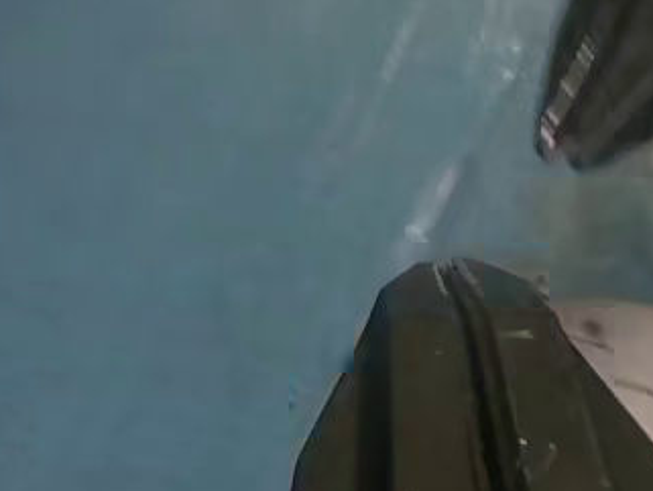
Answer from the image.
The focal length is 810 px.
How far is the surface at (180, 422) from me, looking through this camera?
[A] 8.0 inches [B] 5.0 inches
A
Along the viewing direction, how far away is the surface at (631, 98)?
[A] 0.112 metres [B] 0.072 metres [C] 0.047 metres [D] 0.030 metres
A
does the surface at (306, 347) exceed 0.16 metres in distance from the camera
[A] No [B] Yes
B
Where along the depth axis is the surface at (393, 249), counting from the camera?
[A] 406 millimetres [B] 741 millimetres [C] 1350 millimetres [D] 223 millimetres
D
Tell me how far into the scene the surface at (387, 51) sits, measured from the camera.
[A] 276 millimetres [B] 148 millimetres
A
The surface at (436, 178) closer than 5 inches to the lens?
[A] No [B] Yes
A
